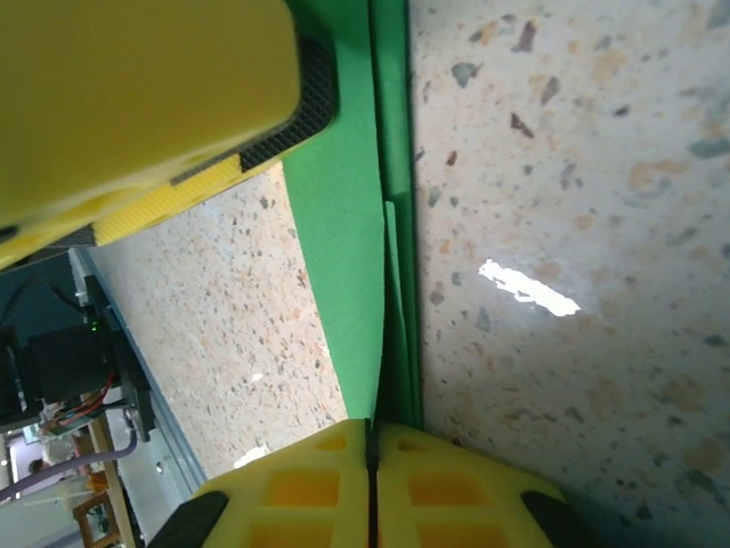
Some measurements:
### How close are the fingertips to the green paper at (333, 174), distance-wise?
2.2 inches

